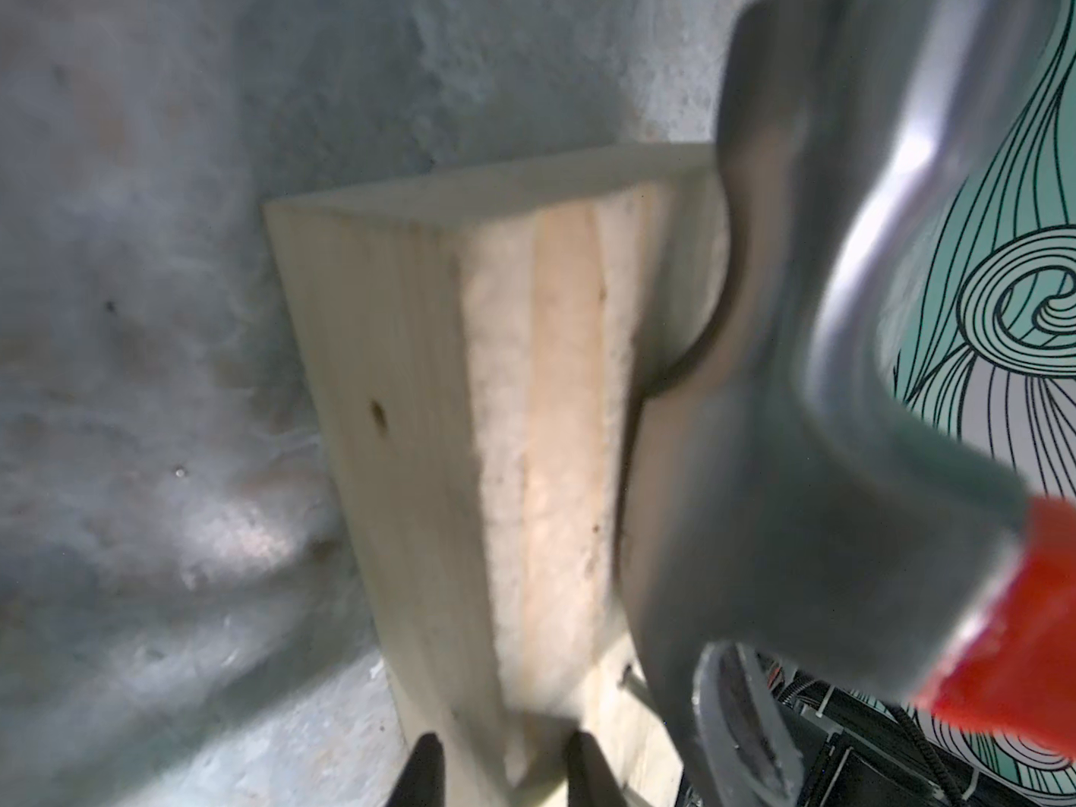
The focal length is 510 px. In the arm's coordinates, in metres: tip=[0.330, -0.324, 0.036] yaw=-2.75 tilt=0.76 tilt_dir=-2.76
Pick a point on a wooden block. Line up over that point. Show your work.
Wooden block: pixel (489, 293)
Going straight down, the gripper lands at: (502, 752)
Error right in the picture ≈ -0.009 m
Error up in the picture ≈ 0.080 m
Picture right, in the arm's axes = (cos(yaw), sin(yaw)) = (cos(-2.75), sin(-2.75)) = (-0.924, -0.382)
Picture up, in the arm's axes = (-sin(yaw), cos(yaw)) = (0.382, -0.924)
Move = error right × picture right + error up × picture up = -0.009 × (-0.924, -0.382) + 0.080 × (0.382, -0.924) = (0.039, -0.070) m
New position = tip + move = (0.330, -0.324) + (0.039, -0.070) = (0.369, -0.394) m
Length of the move = √(0.039² + (-0.070)²) = 0.080 m
Lined up to begin with (within 0.02 m)? 0.080 ≥ 0.02, so no
